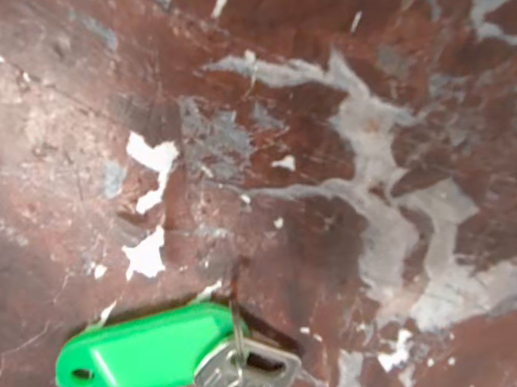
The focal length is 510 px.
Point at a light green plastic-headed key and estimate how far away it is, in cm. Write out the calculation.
Pixel: (133, 358)
Opposite edges: (56, 377), (229, 335)
Size in pixels = √((229 - 56)² + (377 - 335)²) = 178 px
Real size ≈ 4.5 cm
Distance from the camera = focal length · real size / size in pixels = 510 · 4.5 / 178 = 12.9 cm
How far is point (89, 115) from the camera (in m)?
0.103
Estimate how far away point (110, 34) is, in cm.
9.7
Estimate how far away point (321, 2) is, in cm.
9.4
